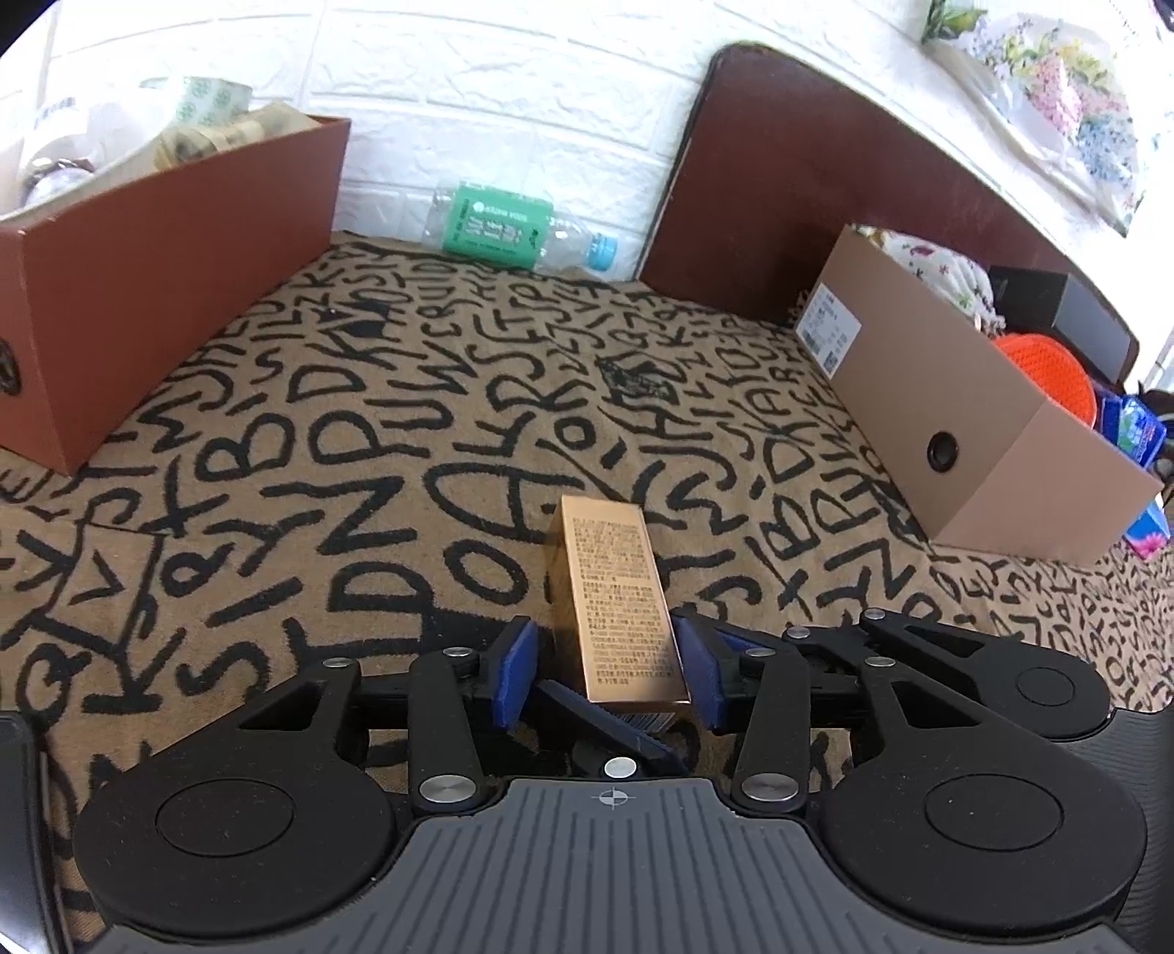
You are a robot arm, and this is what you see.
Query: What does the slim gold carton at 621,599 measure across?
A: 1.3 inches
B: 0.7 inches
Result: A: 1.3 inches
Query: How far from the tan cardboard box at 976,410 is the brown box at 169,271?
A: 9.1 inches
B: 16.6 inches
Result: B: 16.6 inches
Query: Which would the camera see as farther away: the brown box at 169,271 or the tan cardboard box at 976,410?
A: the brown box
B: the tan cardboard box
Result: B: the tan cardboard box
